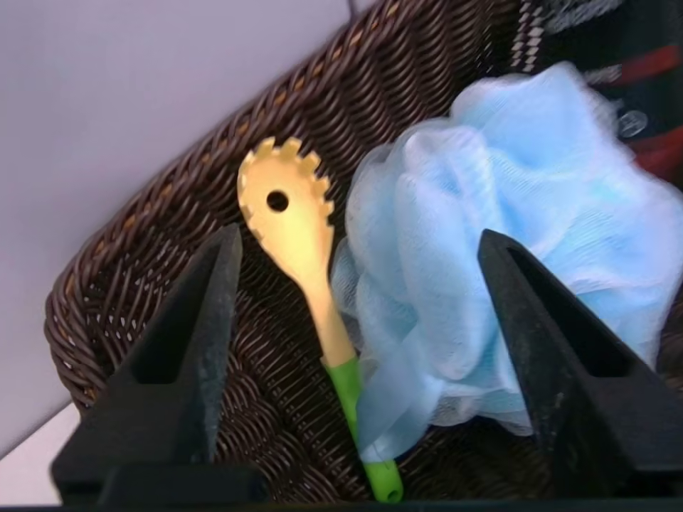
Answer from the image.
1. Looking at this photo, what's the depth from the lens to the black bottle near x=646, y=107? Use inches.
7.5 in.
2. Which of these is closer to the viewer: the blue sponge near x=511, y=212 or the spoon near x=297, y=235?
The blue sponge.
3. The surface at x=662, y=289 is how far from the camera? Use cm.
15.8 cm.
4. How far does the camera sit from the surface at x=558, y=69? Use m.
0.166 m.
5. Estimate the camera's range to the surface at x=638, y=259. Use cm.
15.4 cm.
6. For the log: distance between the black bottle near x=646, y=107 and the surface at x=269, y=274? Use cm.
19.5 cm.
